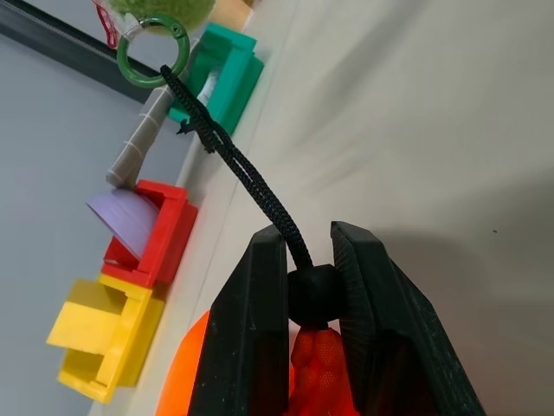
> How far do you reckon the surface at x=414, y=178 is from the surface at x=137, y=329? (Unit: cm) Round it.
Just about 35 centimeters.
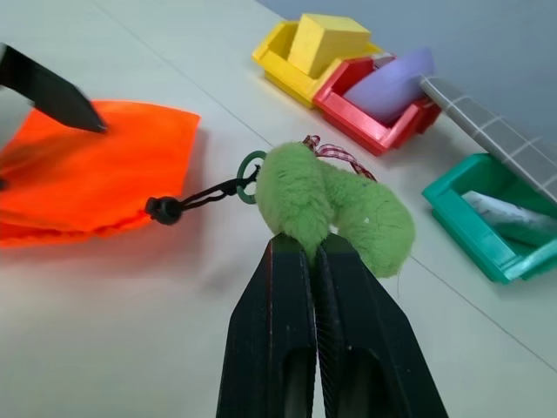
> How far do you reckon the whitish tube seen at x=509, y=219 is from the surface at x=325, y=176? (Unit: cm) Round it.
Just about 34 centimeters.
